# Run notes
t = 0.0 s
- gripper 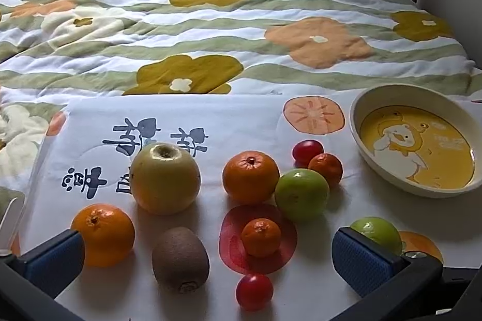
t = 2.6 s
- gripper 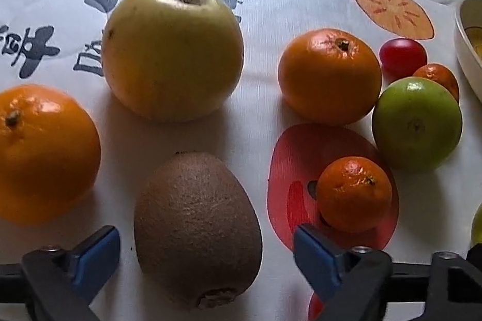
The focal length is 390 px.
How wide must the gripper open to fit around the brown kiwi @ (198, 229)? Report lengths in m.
0.049 meters
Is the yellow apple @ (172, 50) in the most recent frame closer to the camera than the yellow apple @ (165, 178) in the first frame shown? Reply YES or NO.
YES
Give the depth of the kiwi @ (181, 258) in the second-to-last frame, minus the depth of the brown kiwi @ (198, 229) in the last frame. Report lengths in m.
0.186 meters
